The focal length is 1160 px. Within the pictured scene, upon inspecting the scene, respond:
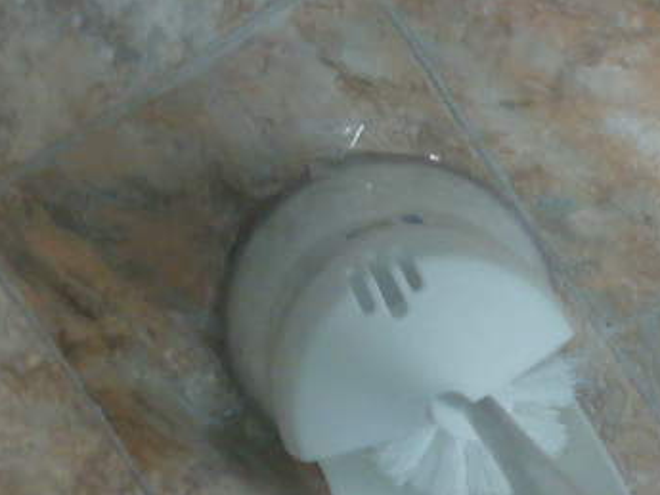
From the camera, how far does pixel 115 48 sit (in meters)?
0.48

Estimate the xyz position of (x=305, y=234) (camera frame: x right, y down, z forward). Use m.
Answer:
(-0.009, -0.005, 0.433)

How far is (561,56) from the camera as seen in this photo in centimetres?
48.6

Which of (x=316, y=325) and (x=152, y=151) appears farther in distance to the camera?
(x=152, y=151)

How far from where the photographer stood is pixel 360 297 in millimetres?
331

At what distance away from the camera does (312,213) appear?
17.74 inches

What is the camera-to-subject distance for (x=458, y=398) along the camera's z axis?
313 millimetres

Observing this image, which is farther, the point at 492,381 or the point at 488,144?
the point at 488,144

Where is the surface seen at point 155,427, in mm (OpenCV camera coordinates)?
(-73, 76, 501)

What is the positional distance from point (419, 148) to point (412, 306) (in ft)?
0.58

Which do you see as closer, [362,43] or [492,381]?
[492,381]

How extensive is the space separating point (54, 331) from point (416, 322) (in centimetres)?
22.4

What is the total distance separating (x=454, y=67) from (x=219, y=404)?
0.573 ft

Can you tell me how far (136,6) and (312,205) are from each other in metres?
0.11

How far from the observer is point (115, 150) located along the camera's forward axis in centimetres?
48.9

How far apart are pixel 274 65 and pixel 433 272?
0.18 metres

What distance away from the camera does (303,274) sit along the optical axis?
0.38 m

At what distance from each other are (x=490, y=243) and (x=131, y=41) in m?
0.21

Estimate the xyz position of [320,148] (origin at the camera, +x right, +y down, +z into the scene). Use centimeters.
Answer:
(-0.4, -4.2, 49.1)

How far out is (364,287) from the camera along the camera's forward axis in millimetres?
334

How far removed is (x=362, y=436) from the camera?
1.051 feet
